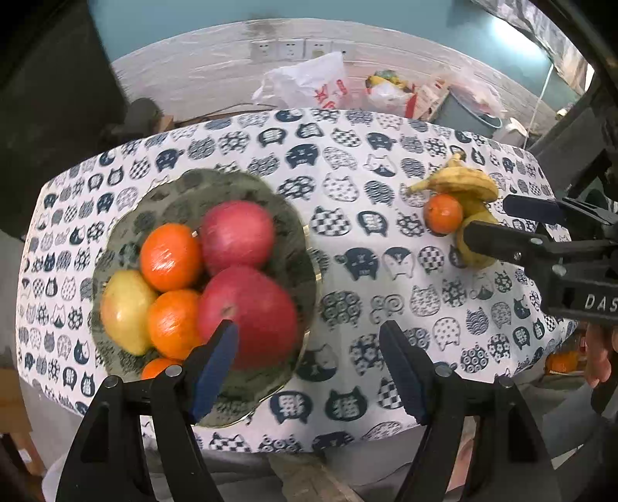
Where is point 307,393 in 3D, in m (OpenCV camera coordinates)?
(0.000, 0.118, 0.187)

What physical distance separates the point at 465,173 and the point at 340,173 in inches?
6.04

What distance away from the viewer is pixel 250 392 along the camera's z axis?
18.9cm

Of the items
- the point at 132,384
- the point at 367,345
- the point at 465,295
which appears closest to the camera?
the point at 132,384

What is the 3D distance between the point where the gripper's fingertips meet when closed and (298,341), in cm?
3.7

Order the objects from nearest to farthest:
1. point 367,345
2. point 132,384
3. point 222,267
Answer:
point 132,384
point 222,267
point 367,345

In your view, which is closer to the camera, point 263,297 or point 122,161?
point 263,297

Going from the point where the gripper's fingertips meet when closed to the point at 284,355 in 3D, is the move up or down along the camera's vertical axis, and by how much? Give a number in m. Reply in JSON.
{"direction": "down", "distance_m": 0.031}

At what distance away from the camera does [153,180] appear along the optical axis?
270 millimetres

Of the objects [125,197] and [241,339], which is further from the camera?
[125,197]

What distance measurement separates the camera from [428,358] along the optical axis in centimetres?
8.0

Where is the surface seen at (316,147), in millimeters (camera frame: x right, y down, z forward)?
(11, -137, 264)

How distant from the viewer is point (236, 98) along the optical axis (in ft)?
2.279

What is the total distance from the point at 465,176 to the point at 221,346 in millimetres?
289

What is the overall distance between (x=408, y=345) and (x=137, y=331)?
0.211 m

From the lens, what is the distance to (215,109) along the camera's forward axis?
72.1cm

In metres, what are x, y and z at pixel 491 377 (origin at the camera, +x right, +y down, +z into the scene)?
(0.212, 0.135, 0.187)

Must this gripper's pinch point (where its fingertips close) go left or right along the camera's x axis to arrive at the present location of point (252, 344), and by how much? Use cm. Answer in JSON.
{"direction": "left", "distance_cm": 3.4}

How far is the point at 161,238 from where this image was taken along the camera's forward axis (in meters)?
0.187

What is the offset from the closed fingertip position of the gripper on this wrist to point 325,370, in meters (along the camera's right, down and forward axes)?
(0.016, 0.061, 0.060)

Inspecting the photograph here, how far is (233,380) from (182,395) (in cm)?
14.9

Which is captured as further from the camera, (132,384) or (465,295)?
(465,295)

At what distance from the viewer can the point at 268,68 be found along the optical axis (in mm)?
596

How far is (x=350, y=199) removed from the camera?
25.5 cm

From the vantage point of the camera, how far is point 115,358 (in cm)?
18.1

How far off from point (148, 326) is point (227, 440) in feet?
0.418

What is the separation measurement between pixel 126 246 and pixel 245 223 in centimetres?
20.1
